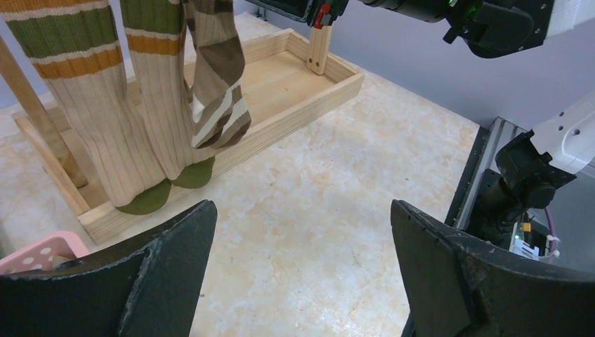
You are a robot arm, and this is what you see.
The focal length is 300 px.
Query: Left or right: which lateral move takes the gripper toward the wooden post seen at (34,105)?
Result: Left.
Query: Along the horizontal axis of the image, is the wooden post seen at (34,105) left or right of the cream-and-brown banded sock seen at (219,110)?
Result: Left.
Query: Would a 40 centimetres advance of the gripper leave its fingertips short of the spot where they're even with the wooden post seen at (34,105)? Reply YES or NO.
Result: NO.
